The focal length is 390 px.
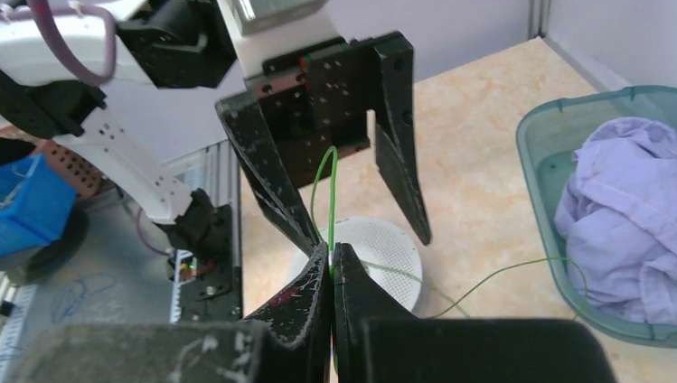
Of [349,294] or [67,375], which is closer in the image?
[67,375]

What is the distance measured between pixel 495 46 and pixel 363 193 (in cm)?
49.5

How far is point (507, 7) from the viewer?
0.826 metres

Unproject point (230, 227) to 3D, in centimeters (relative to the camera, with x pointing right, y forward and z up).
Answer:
(-20.7, 76.0, -6.9)

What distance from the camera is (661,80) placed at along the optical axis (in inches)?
23.11

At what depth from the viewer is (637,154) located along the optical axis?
0.507 meters

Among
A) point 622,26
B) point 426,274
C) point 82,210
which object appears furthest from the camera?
point 82,210

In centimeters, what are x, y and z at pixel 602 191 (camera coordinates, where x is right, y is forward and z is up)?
(34.0, 49.0, 0.1)

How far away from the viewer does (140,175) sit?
550mm

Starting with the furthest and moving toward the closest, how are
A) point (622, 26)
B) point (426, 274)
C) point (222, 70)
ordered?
point (622, 26) > point (426, 274) > point (222, 70)

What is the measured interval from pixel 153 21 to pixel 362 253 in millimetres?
389

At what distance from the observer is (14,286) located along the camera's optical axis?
855mm

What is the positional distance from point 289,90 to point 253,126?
33 mm

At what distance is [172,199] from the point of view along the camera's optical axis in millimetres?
599

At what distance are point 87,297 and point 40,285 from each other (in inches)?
6.03

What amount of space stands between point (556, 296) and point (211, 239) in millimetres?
552

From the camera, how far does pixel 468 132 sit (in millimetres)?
725

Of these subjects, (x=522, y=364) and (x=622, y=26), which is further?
(x=622, y=26)

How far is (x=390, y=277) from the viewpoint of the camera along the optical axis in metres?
0.526

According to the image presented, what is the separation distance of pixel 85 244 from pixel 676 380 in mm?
1041

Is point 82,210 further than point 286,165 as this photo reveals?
Yes

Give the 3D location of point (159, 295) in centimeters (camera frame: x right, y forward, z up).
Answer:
(-32.5, 71.4, -19.0)

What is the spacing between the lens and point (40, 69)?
15.27 inches
